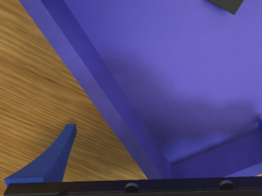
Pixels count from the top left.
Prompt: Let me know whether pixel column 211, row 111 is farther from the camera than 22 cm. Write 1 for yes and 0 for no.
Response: 0

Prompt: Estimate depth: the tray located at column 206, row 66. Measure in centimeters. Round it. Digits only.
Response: 14

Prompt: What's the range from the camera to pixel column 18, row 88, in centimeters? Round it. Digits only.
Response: 15

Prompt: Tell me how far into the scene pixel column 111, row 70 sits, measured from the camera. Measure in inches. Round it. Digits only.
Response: 6

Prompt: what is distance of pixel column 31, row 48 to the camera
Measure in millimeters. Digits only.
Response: 141

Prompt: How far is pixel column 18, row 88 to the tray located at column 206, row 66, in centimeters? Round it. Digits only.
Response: 10

